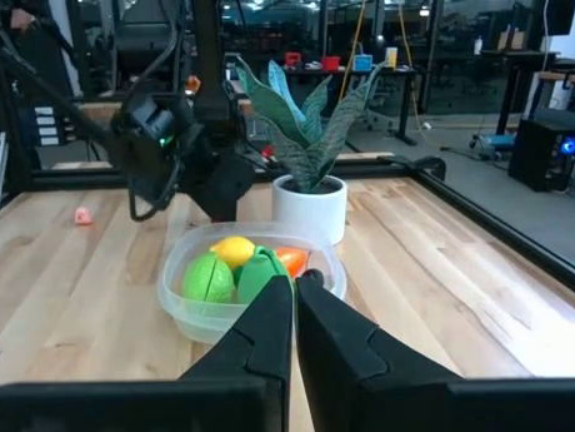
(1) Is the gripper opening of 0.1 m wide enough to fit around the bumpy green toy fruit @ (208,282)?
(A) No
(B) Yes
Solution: B
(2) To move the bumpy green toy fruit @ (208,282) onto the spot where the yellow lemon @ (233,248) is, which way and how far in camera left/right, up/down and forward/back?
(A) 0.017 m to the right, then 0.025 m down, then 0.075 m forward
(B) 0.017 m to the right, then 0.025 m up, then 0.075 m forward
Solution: B
